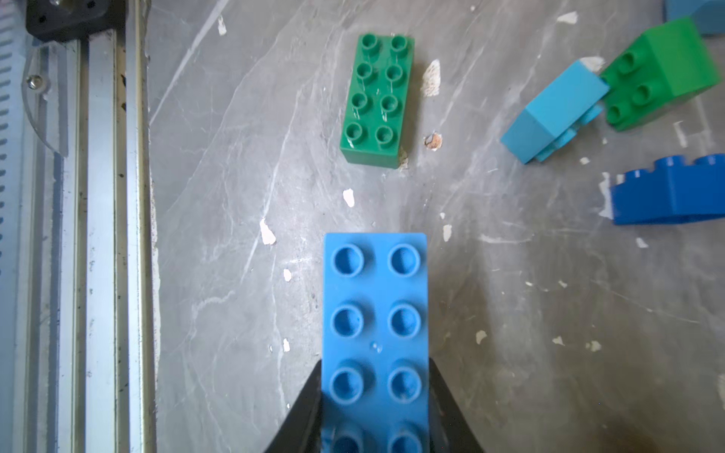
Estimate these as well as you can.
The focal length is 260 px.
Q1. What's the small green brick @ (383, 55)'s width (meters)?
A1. 0.031 m wide.

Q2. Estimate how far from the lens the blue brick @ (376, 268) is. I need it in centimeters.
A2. Its depth is about 7.2 cm.

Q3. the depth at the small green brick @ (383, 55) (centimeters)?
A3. Approximately 14.4 cm.

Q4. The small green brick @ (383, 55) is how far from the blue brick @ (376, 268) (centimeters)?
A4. roughly 12.5 cm

